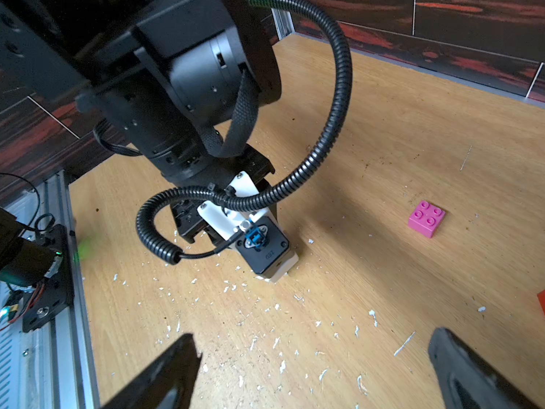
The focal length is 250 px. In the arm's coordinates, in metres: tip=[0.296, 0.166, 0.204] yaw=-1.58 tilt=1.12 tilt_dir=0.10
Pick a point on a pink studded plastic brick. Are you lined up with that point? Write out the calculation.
Pink studded plastic brick: pixel (427, 214)
Going straight down, the gripper lands at: (350, 379)
Error right in the picture: about 0.111 m
Error up in the picture: about 0.158 m
Picture right, in the arm's axes = (cos(yaw), sin(yaw)) = (cos(-1.58), sin(-1.58)) = (-0.009, -1.000)
Picture up, in the arm's axes = (-sin(yaw), cos(yaw)) = (1.000, -0.009)
Move = error right * picture right + error up * picture up = 0.111 * (-0.009, -1.000) + 0.158 * (1.000, -0.009) = (0.157, -0.112) m
Goal = tip + move = (0.296, 0.166) + (0.157, -0.112) = (0.453, 0.054) m
Distance to move = sqrt(0.157^2 + (-0.112)^2) = 0.193 m
Lined up (within 0.02 m)? 0.193 >= 0.02, so no
